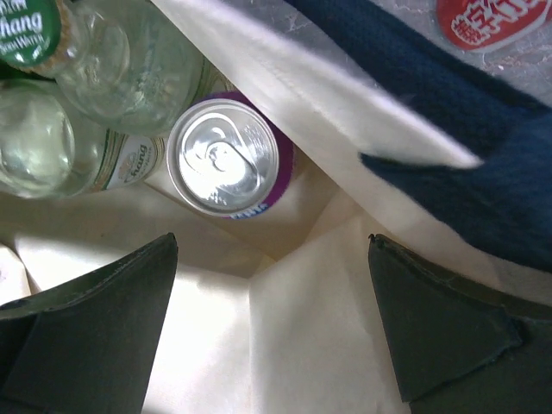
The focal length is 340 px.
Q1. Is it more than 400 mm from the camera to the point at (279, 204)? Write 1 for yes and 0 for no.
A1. 0

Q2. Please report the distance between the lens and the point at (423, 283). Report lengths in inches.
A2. The point at (423, 283) sits about 3.8 in away.

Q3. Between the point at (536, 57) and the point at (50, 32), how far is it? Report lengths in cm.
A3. About 28.7 cm apart.

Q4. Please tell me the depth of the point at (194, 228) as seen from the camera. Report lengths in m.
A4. Approximately 0.285 m.

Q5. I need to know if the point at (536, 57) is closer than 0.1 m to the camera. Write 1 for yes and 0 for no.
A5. 0

